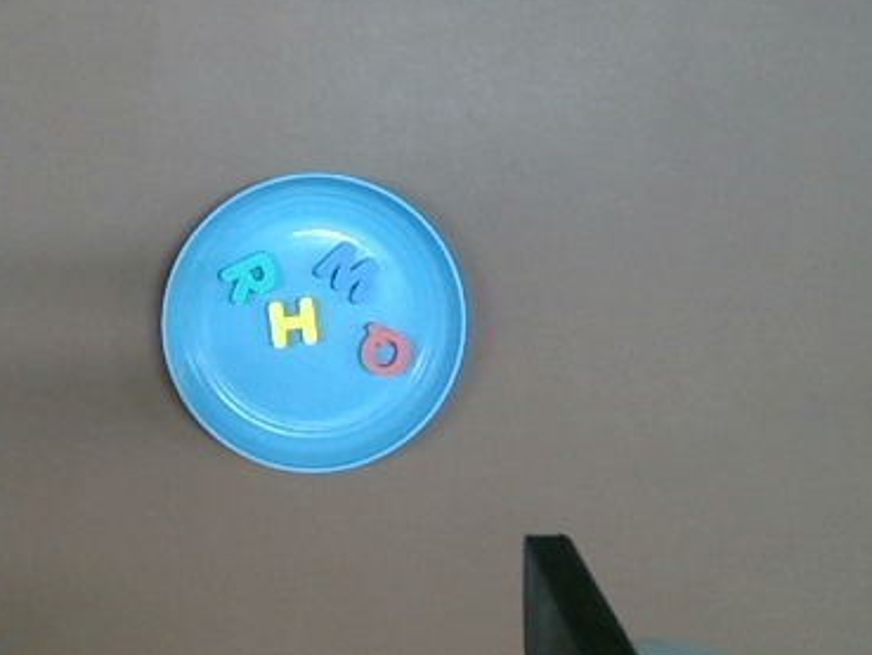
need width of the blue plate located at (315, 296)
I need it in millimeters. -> 197 millimeters
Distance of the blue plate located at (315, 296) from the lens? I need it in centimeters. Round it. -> 62 centimeters
